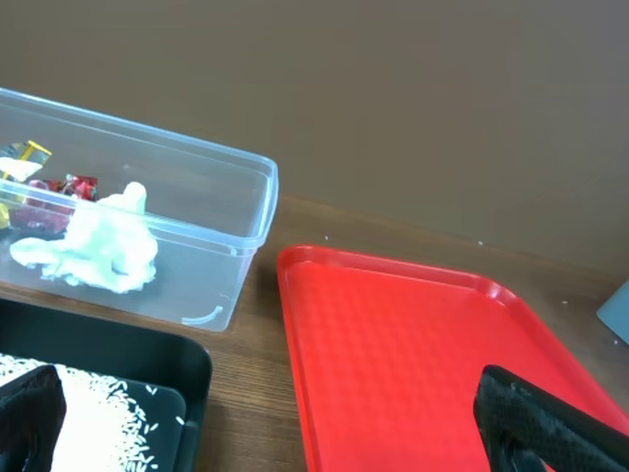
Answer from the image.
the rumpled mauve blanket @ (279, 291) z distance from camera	no rumpled mauve blanket in this image
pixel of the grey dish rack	grey dish rack not visible
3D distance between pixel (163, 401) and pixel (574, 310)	21.0 inches
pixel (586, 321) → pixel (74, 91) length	28.4 inches
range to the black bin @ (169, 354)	10.6 inches
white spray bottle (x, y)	not in view
